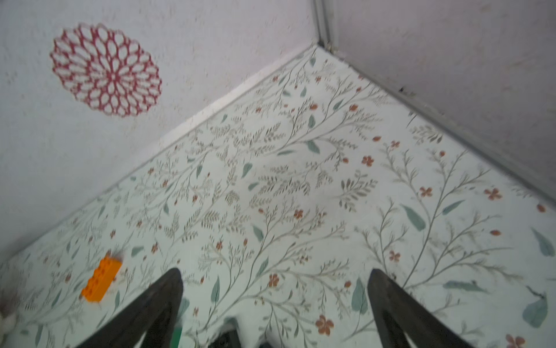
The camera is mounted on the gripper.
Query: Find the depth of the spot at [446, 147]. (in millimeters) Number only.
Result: 275
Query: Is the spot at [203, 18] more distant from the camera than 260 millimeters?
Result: yes
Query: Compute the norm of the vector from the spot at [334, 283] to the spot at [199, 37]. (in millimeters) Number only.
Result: 510
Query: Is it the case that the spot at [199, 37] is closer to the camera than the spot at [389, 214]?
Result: no
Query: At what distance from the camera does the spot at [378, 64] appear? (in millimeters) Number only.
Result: 389
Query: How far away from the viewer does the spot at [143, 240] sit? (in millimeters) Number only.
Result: 392
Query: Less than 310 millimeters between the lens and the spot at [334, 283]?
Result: yes
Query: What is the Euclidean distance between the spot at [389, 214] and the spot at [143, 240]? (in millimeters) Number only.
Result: 445
